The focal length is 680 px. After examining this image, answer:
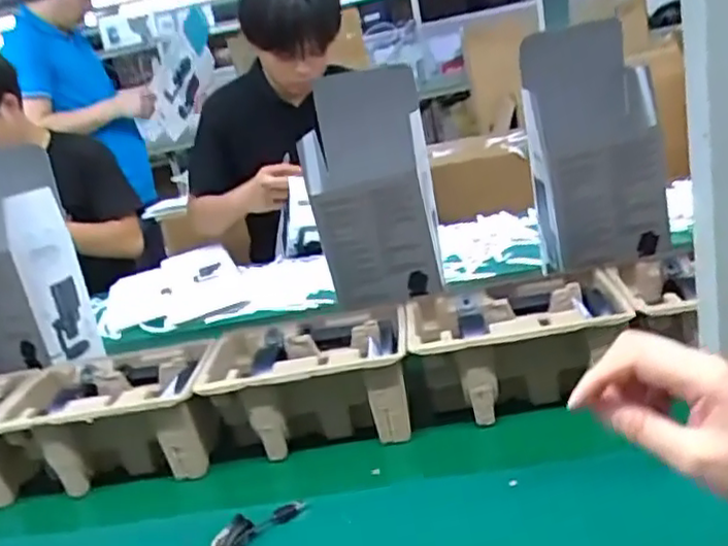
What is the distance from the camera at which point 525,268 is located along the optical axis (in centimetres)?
108.6

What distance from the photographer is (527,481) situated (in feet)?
2.04

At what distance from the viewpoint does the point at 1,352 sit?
1.10 m

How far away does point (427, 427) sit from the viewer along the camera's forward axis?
756mm

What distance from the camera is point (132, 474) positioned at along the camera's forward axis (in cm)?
79.9

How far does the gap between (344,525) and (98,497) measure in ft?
1.01

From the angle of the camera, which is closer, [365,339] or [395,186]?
[365,339]

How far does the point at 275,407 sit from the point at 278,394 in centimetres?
2.3

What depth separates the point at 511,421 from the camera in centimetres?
71.6

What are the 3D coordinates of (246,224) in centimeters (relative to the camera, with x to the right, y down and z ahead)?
(-28.0, -11.7, 163.6)

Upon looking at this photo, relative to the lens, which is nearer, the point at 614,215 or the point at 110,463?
the point at 110,463

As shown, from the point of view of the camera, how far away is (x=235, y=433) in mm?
821

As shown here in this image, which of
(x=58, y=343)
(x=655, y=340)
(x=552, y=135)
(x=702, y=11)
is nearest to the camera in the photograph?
(x=655, y=340)

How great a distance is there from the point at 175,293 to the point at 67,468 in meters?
0.69

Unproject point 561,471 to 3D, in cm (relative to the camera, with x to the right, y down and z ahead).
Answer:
(18.0, 18.1, 62.5)

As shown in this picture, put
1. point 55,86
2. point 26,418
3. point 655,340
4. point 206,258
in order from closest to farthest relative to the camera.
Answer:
point 655,340 < point 26,418 < point 206,258 < point 55,86

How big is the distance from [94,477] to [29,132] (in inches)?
51.81

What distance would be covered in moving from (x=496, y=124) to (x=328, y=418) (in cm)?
170.3

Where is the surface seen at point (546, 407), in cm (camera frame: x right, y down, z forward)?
(19.7, 14.5, 73.9)

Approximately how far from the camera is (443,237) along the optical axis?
1.32 metres

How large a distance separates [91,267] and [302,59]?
67.4 centimetres

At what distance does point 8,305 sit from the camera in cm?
103.7

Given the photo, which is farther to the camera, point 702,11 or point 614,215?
point 614,215
